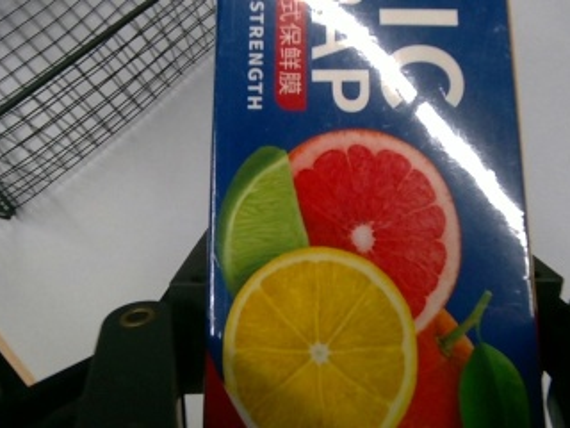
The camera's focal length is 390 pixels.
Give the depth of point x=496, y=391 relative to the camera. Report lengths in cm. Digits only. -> 5.5
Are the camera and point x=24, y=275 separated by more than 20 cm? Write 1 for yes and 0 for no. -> 1
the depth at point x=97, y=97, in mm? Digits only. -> 291
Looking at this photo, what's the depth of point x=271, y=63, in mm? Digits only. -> 65
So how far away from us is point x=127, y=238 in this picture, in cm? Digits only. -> 27.0
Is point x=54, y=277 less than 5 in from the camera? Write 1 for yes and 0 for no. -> 0
